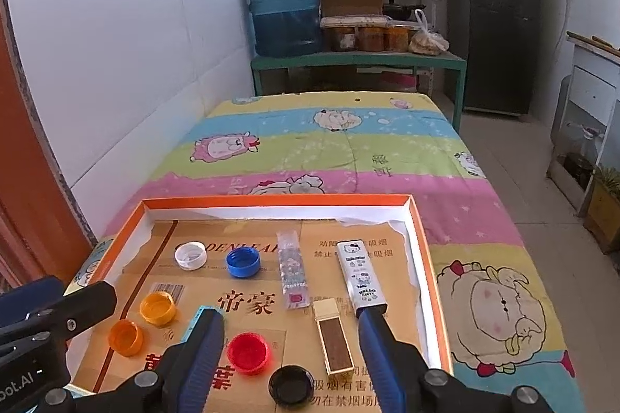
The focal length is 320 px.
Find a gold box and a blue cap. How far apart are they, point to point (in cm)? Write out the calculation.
Gold box: at (333, 339), depth ≈ 21.1 cm
Blue cap: at (243, 263), depth ≈ 29.0 cm
Difference in the image plane ≈ 8.6 cm
Depth difference = 29.0 - 21.1 = 7.9 cm
Straight-line distance = sqrt(difference in the image plane^2 + depth difference^2) = sqrt(8.6^2 + 7.9^2) = 11.7 cm
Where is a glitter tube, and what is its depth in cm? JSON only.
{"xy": [290, 269], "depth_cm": 25.7}
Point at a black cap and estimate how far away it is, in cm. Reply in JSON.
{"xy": [290, 384], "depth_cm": 19.9}
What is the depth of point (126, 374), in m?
0.215
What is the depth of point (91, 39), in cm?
30.5
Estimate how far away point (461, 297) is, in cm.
24.7
